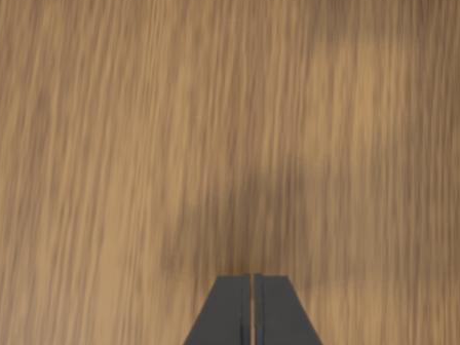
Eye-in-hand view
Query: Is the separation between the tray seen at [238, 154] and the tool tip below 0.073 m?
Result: Yes
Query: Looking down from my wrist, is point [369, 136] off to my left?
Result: No
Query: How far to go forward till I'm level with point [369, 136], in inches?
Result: 1.3 in
